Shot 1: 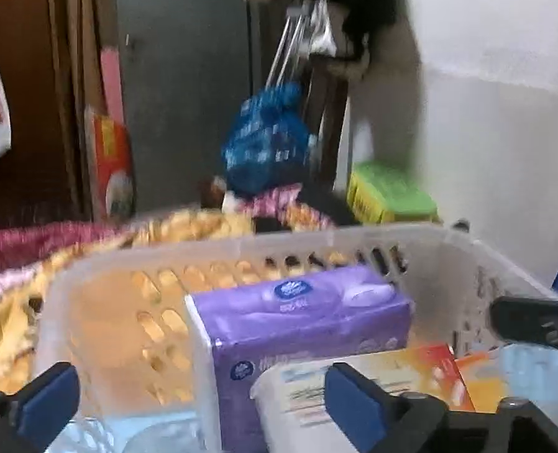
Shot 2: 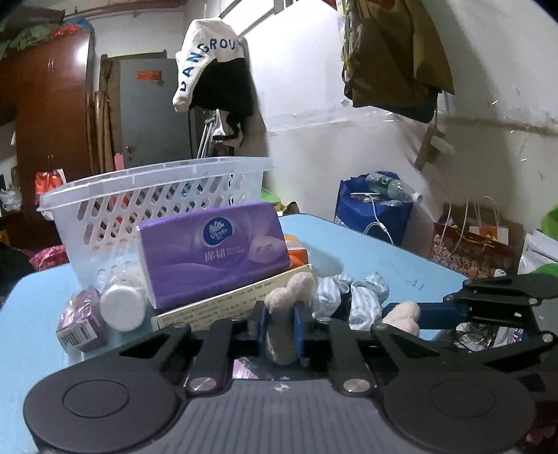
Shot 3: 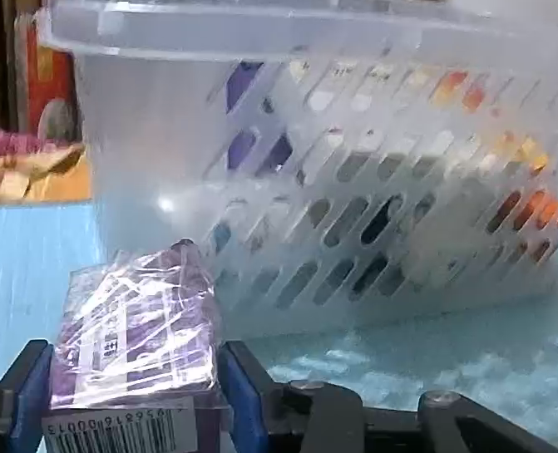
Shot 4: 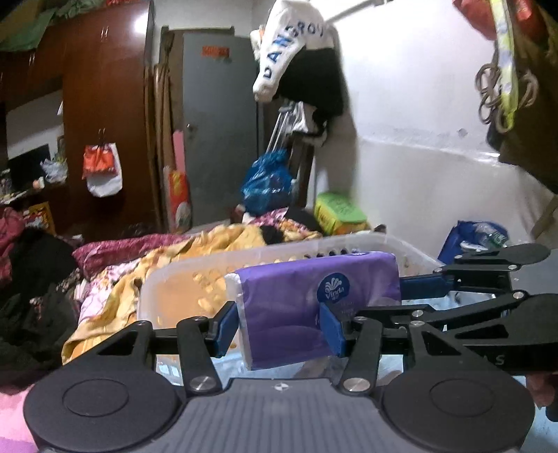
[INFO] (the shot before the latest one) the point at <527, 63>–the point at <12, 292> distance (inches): 9
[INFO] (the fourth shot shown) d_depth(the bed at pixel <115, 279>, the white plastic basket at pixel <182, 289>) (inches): 24
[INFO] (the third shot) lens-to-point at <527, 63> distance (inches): 8
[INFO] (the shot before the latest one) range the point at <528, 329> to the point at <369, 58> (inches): 6
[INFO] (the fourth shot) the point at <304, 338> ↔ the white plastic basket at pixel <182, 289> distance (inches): 5
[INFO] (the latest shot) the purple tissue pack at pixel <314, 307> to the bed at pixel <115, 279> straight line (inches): 37
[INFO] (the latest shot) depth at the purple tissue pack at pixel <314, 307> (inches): 6
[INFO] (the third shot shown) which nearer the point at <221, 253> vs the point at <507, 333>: point at <221, 253>
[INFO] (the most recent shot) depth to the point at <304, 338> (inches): 6
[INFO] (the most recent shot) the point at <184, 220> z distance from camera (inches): 94
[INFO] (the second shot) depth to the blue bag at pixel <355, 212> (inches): 29
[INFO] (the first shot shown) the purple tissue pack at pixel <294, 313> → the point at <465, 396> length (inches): 4
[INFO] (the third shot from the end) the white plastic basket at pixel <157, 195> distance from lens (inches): 10
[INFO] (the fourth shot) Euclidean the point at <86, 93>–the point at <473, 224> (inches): 103
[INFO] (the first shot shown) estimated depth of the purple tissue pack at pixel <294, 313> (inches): 10
